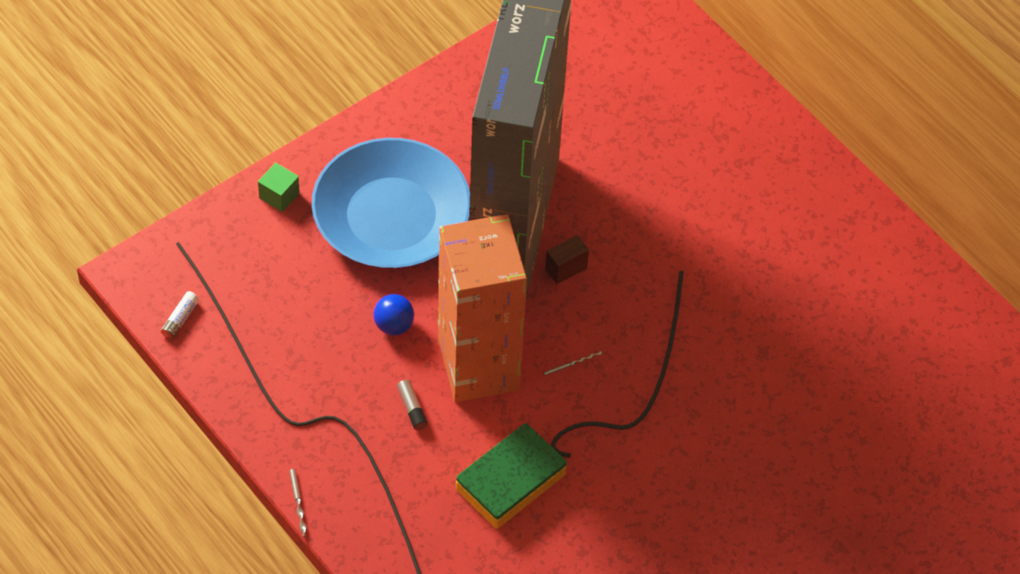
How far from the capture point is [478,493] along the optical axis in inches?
95.86

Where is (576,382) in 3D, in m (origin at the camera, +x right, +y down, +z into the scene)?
(0.064, 0.092, 2.534)

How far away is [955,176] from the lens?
8.395ft

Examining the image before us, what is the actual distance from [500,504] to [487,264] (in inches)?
9.03

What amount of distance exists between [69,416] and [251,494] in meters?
0.257

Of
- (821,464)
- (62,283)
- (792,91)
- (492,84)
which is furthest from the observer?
(62,283)

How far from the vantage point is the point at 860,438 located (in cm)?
250.9

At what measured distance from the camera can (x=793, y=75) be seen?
271.2cm

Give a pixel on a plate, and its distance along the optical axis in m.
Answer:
(389, 201), 2.640 m

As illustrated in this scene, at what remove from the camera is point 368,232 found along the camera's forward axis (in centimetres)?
261.8

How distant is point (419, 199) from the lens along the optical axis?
2642mm

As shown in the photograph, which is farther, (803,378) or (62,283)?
(62,283)

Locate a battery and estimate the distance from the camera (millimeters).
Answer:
[179,315], 2546 millimeters

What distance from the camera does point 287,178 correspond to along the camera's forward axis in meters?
2.621

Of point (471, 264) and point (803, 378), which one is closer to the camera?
point (471, 264)

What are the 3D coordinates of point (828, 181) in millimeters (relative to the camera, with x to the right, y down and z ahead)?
(325, -107, 2675)

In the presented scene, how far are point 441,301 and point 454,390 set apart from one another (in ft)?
0.291

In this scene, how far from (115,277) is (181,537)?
68.8 cm

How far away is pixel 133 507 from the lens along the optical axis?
321.7cm
